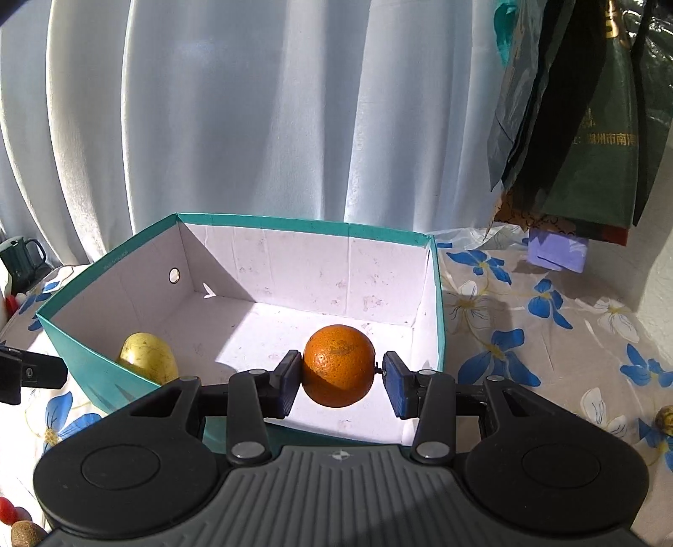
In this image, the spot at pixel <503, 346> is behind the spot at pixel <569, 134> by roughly 0.074 meters.
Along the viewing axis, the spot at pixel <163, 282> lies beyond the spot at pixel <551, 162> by 0.075 meters.
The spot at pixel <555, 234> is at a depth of 0.305 meters.
